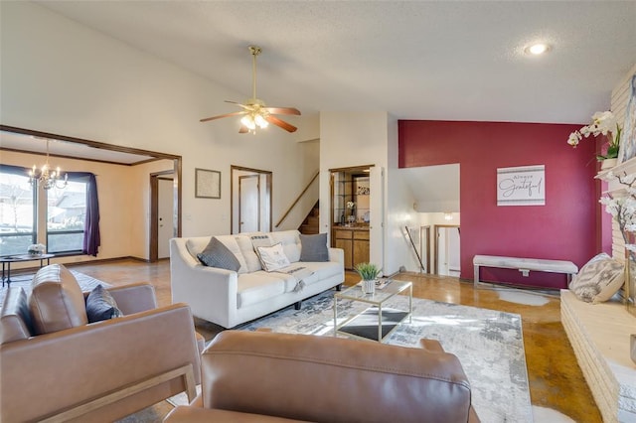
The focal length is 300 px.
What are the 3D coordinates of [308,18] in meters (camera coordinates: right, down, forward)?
(-0.08, -1.67, 2.57)

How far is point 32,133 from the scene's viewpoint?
10.9ft

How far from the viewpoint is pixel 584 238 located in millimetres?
4164

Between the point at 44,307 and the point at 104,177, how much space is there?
6982 mm

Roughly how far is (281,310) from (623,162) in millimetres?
3511

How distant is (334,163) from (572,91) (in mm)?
3620

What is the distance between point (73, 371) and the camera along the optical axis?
4.37ft

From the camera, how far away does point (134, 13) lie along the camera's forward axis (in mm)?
3230

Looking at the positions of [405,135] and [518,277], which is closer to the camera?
[518,277]

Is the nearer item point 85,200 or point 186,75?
point 186,75

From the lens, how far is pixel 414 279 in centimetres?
515

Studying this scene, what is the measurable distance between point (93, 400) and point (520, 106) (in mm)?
4839

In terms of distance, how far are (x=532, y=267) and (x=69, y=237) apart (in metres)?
8.83

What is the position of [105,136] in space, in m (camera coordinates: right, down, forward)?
(-2.80, -0.99, 3.91)

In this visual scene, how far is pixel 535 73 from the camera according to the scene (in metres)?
2.73

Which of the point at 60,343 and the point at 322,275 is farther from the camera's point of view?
the point at 322,275

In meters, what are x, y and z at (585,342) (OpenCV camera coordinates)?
(1.91, 0.93, 2.12)

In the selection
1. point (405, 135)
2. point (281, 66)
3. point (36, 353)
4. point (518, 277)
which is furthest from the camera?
point (405, 135)

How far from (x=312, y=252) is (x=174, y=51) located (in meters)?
3.40

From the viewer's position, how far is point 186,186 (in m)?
4.91

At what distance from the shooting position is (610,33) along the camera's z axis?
1.99 meters

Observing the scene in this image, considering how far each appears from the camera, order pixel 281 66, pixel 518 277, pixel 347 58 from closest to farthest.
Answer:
pixel 347 58
pixel 281 66
pixel 518 277

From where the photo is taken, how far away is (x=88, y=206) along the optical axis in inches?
265
